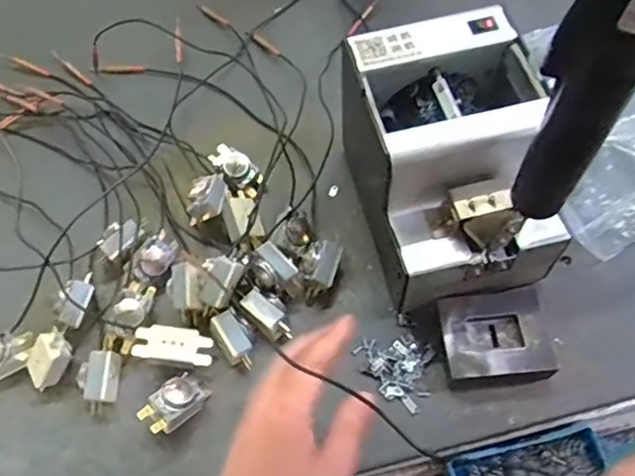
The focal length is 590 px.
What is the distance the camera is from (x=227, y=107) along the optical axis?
599 mm

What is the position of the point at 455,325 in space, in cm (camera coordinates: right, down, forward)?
(10.7, 6.8, 47.0)

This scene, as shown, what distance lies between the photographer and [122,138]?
0.577m

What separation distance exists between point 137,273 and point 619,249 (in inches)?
16.15

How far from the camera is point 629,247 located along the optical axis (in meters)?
0.522

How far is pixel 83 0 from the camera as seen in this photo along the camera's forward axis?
71.9 centimetres

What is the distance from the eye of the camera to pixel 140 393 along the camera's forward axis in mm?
471

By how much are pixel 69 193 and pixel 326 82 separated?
0.270 metres

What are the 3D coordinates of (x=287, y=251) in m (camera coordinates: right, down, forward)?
(-0.027, 0.012, 0.507)

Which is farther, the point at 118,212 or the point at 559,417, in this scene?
the point at 118,212

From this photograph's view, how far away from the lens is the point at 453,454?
0.455 metres

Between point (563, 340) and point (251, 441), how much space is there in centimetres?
27.6

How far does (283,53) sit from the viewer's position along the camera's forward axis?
625 millimetres

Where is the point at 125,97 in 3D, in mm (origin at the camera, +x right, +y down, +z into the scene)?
(-203, -148, 611)

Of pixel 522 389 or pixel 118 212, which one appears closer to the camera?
pixel 522 389

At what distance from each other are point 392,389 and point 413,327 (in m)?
0.054

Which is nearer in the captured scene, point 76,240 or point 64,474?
point 64,474

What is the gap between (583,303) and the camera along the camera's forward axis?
19.68 inches

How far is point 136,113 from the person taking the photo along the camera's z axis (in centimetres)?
60.4

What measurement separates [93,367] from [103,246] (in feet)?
0.349

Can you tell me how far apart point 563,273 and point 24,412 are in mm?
455
